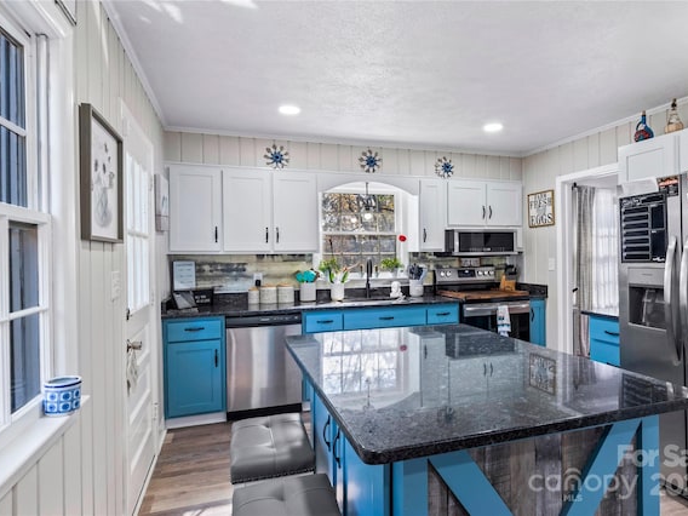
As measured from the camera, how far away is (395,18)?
198 cm

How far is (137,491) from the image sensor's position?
234 cm

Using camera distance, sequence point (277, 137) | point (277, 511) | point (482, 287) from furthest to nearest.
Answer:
point (482, 287), point (277, 137), point (277, 511)

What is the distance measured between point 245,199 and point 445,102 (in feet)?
6.27

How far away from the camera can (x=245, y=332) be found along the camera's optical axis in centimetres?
345

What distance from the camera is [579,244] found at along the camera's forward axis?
15.1 ft

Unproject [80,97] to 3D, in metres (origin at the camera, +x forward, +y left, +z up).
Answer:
(1.54, 0.95, 0.58)

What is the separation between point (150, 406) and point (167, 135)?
2282 mm

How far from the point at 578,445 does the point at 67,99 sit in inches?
77.6

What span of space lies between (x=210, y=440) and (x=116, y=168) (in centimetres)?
216

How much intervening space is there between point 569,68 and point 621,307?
153 centimetres

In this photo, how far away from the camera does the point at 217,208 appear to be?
375cm

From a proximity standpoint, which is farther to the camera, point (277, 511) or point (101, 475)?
point (101, 475)

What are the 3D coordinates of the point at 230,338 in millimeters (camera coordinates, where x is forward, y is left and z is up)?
(3421, 919, -656)

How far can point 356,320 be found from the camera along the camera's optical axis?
373cm

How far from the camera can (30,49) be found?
1305 millimetres

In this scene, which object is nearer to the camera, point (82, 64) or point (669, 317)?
point (82, 64)

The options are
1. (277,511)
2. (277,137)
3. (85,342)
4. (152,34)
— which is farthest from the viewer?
(277,137)

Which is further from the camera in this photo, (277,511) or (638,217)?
(638,217)

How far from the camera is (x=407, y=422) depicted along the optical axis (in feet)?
3.56

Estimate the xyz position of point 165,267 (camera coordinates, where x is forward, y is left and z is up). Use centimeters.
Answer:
(358, 151, -8)

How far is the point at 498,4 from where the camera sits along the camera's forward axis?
6.12 ft

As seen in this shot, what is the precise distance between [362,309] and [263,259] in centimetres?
110
